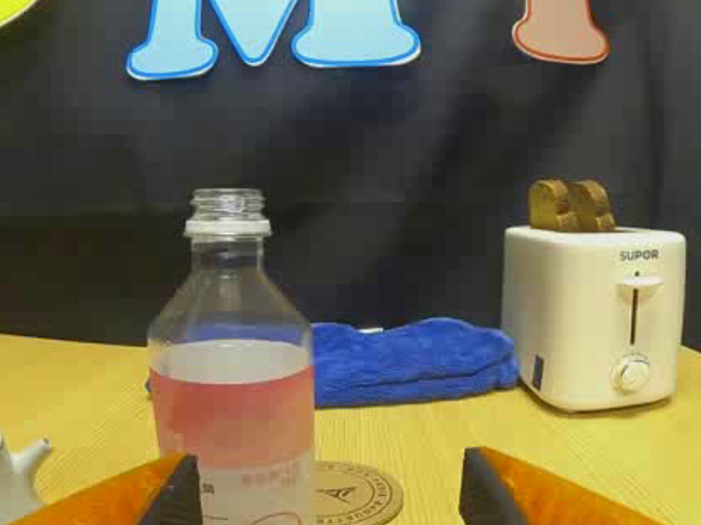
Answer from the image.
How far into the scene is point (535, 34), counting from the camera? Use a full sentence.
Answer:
Along the camera's viewing axis, point (535, 34) is 56.8 centimetres out.
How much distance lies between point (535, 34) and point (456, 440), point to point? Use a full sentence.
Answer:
Taking depth into account, point (535, 34) and point (456, 440) are 51.3 centimetres apart.
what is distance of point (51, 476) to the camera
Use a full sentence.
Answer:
Point (51, 476) lies at roughly 28.2 centimetres from the camera.
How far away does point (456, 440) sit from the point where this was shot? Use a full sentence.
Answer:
The estimated depth of point (456, 440) from the camera is 36.0 centimetres.
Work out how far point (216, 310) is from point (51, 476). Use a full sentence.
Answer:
Taking depth into account, point (216, 310) and point (51, 476) are 23.5 centimetres apart.
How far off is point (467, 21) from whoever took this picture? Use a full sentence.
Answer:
The distance from the camera to point (467, 21) comes out to 56.2 centimetres.
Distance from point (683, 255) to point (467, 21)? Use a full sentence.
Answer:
The direct distance between point (467, 21) and point (683, 255) works out to 39.1 centimetres.
